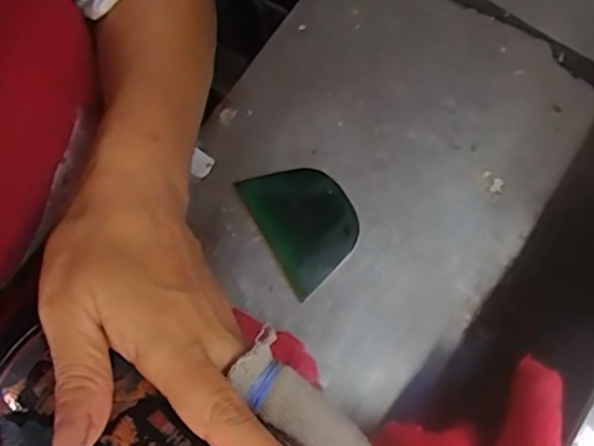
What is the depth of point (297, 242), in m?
0.372
